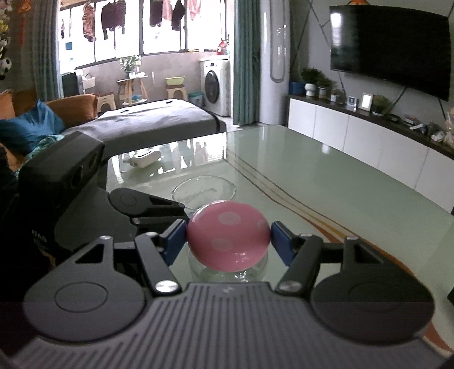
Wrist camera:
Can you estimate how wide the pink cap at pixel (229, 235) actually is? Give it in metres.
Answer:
Around 0.051 metres, I'd say.
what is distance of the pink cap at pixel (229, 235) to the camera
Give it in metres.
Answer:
It's roughly 0.120 metres from the lens.
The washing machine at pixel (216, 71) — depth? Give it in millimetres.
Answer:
Estimated at 2613 millimetres.
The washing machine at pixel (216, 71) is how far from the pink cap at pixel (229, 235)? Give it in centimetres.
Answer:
Around 291.1 centimetres.
